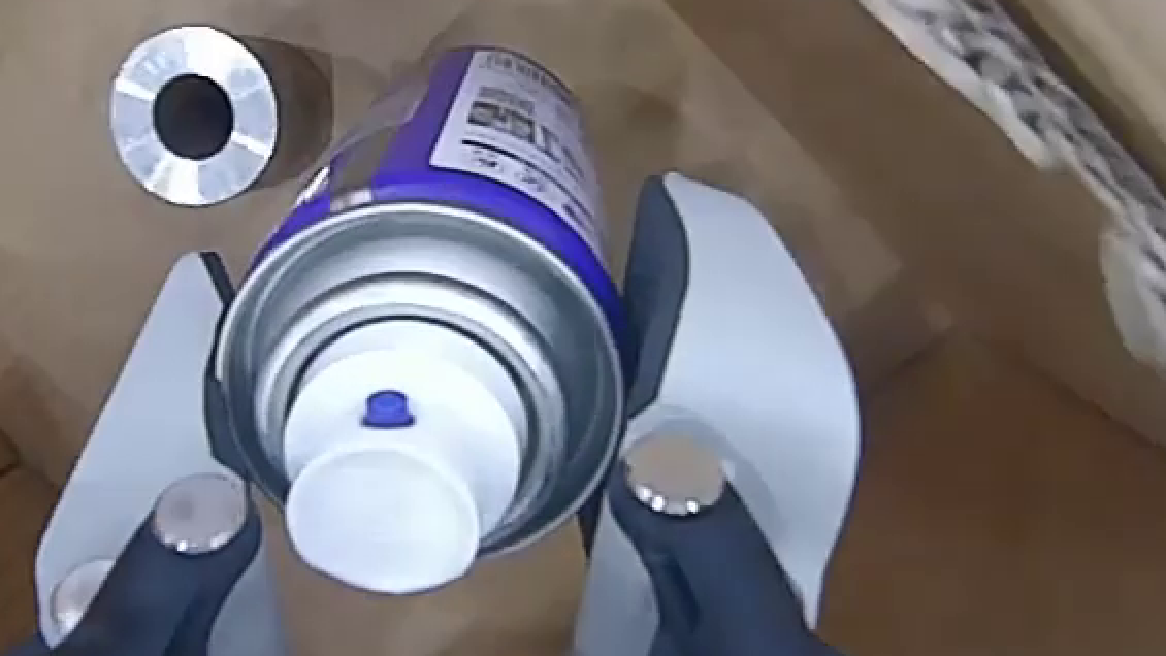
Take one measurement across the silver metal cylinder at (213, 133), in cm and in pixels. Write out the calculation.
Physical size ≈ 3.8 cm
Edge pixels: (197, 207), (236, 36)
Size in pixels = √((236 − 197)² + (207 − 36)²) = 175 px
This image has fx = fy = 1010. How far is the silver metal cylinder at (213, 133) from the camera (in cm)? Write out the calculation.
Distance from the camera = focal length × physical size ÷ size in pixels = 1010 × 3.8 ÷ 175 = 21.9 cm
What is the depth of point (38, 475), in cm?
29.5
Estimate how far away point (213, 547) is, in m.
0.087
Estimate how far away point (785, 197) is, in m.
0.251
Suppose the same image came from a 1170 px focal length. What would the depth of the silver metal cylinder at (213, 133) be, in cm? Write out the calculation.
Distance from the camera = focal length × physical size ÷ size in pixels = 1170 × 3.8 ÷ 175 = 25.4 cm
